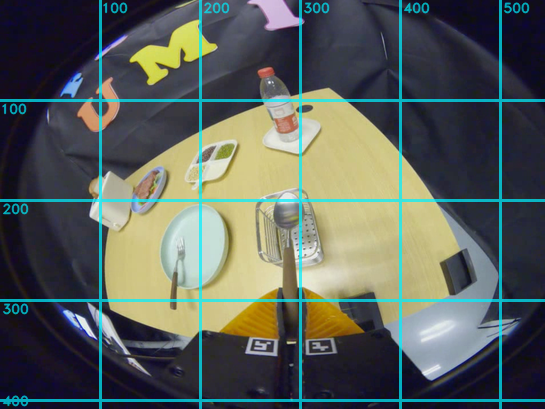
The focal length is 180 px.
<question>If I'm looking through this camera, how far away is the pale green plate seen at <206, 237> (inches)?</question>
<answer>15.0 inches</answer>
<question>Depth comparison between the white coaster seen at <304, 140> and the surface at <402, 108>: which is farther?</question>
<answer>the surface at <402, 108></answer>
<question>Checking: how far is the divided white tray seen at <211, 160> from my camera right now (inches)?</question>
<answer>20.2 inches</answer>
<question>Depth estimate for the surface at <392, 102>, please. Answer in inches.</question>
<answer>24.4 inches</answer>
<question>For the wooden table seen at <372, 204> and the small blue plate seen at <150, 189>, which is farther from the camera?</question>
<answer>the small blue plate</answer>
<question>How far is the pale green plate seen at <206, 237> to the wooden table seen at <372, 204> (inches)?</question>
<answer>13.5 inches</answer>
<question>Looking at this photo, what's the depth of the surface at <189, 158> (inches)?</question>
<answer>24.1 inches</answer>
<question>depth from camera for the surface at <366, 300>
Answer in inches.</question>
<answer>7.9 inches</answer>
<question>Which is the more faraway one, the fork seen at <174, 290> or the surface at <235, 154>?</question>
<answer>the surface at <235, 154></answer>
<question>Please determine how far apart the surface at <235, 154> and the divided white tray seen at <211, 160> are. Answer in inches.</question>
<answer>2.9 inches</answer>
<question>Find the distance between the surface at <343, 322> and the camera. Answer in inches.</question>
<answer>3.0 inches</answer>
